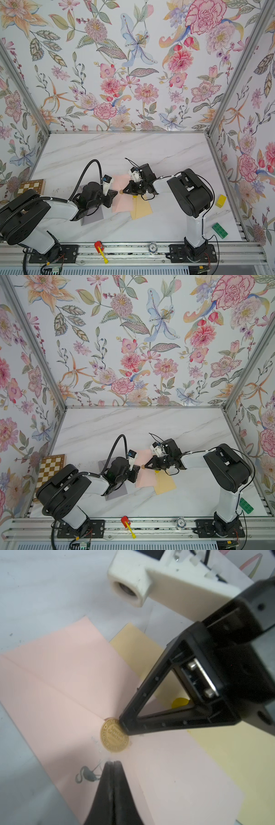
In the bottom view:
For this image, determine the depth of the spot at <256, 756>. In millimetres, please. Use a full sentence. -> The distance between the lens and the spot at <256, 756> is 188 mm.
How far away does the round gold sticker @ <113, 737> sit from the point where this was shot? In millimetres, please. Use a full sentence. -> The round gold sticker @ <113, 737> has a depth from the camera of 127 mm.
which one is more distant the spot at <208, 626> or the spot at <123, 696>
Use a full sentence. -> Of the spot at <208, 626> and the spot at <123, 696>, the one sitting further away is the spot at <123, 696>.
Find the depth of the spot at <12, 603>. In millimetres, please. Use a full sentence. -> The camera is separated from the spot at <12, 603> by 137 mm.
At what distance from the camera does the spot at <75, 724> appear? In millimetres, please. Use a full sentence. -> The depth of the spot at <75, 724> is 118 mm.
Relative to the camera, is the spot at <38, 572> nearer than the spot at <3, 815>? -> no
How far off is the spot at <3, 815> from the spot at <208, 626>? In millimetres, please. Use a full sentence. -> A string stretched from the spot at <208, 626> to the spot at <3, 815> would measure 165 mm.
